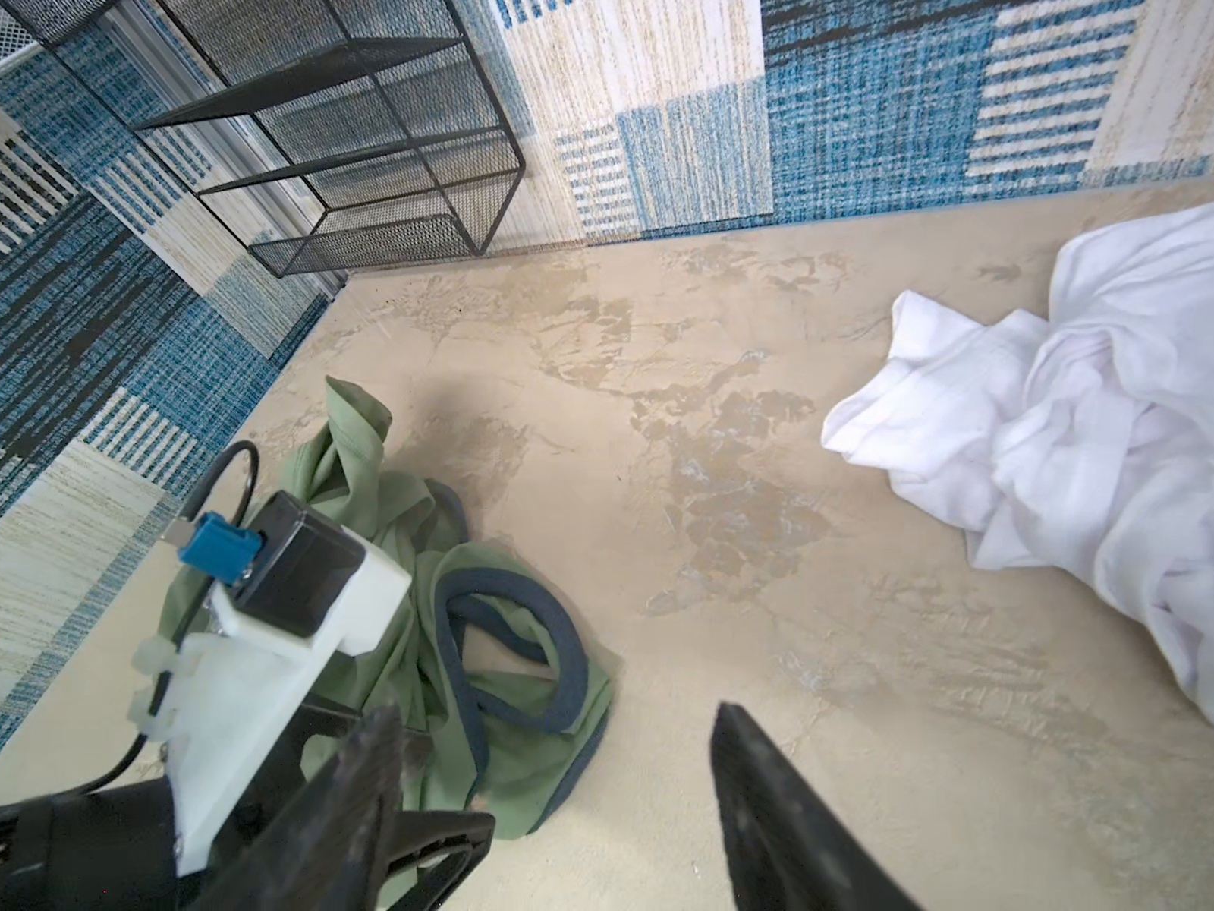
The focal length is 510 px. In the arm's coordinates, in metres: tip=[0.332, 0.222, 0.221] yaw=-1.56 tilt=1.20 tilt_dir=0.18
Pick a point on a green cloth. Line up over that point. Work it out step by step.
Green cloth: pixel (348, 465)
Going straight down, the gripper lands at: (720, 843)
Gap right in the picture ≈ -0.190 m
Gap up in the picture ≈ 0.193 m
Picture right, in the arm's axes = (cos(yaw), sin(yaw)) = (cos(-1.56), sin(-1.56)) = (0.011, -1.000)
Picture up, in the arm's axes = (-sin(yaw), cos(yaw)) = (1.000, 0.011)
Move = gap right × picture right + gap up × picture up = -0.190 × (0.011, -1.000) + 0.193 × (1.000, 0.011) = (0.191, 0.192) m
Target = tip + move = (0.332, 0.222) + (0.191, 0.192) = (0.523, 0.414) m
Distance to move = √(0.191² + 0.192²) = 0.271 m
Lined up to begin with (within 0.02 m)? 0.271 ≥ 0.02, so no
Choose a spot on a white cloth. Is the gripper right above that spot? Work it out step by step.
White cloth: pixel (1097, 441)
Going straight down, the gripper lands at: (720, 843)
Gap right in the picture ≈ 0.196 m
Gap up in the picture ≈ 0.124 m
Picture right, in the arm's axes = (cos(yaw), sin(yaw)) = (cos(-1.56), sin(-1.56)) = (0.011, -1.000)
Picture up, in the arm's axes = (-sin(yaw), cos(yaw)) = (1.000, 0.011)
Move = gap right × picture right + gap up × picture up = 0.196 × (0.011, -1.000) + 0.124 × (1.000, 0.011) = (0.126, -0.195) m
Target = tip + move = (0.332, 0.222) + (0.126, -0.195) = (0.458, 0.027) m
Distance to move = √(0.126² + (-0.195)²) = 0.232 m
Lined up (within 0.02 m)? 0.232 ≥ 0.02, so no
